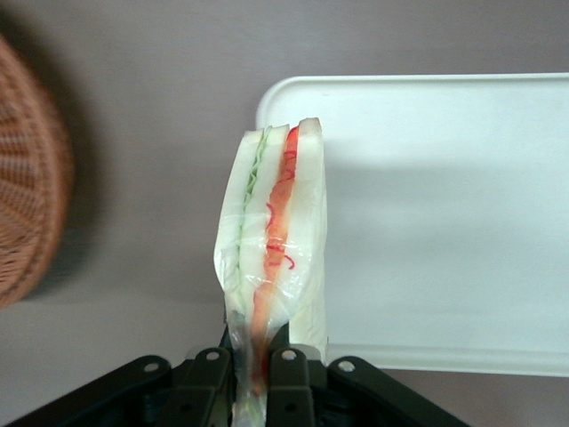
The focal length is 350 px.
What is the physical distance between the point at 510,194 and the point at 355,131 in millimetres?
140

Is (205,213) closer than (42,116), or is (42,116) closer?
(42,116)

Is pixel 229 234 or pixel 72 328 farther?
pixel 72 328

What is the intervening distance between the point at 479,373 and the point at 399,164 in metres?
0.23

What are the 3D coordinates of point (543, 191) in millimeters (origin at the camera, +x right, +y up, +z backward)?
(211, 22, -281)

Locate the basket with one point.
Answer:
[31,177]

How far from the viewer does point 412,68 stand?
0.859ft

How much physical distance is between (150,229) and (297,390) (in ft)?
0.87

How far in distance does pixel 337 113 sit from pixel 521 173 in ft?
0.52

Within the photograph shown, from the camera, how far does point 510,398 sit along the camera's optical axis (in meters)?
0.35

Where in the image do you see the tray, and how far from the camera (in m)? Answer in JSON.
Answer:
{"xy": [461, 223], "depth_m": 0.295}

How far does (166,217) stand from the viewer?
1.037ft

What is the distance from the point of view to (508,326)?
32.2 centimetres

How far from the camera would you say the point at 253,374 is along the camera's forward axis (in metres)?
0.12

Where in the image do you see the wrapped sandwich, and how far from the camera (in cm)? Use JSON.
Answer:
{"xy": [274, 258], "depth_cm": 13.6}

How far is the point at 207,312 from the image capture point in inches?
13.59

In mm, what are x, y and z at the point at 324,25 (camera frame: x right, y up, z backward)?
(28, 145, -258)

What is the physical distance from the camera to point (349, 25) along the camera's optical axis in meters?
0.26

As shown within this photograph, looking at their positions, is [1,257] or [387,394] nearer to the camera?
[387,394]

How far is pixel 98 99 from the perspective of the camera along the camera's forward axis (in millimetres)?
287
